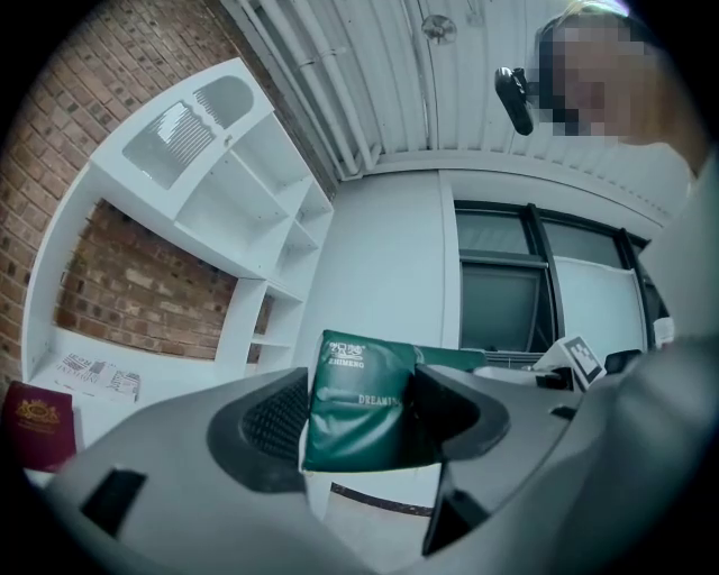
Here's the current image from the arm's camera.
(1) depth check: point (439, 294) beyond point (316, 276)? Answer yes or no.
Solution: no
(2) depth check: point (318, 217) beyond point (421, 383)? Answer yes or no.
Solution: yes
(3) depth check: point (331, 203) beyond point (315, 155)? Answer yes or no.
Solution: yes
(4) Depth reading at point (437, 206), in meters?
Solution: 1.23 metres
